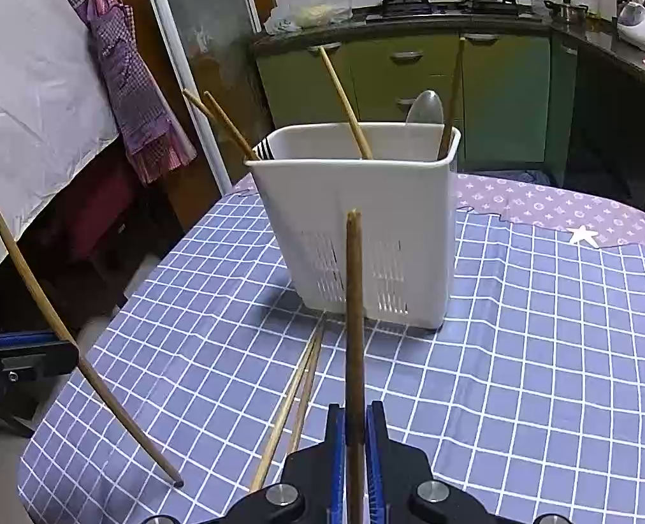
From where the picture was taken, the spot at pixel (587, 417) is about 22.7cm away.
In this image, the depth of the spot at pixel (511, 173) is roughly 177.3cm.
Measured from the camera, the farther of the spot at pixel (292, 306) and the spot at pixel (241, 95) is the spot at pixel (241, 95).
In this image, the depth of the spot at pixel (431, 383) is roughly 28.4cm.
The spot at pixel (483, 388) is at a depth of 27.2cm.
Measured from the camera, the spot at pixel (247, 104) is 161.6cm away.
